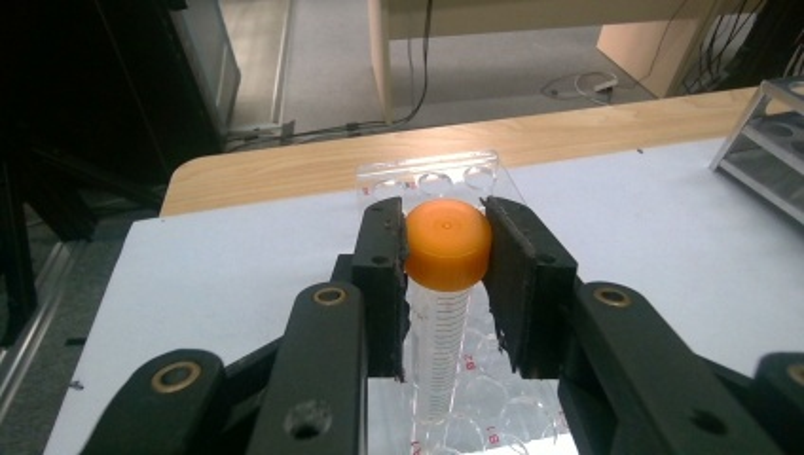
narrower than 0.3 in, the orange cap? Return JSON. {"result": false}
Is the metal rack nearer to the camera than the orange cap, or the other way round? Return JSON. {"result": "orange cap"}
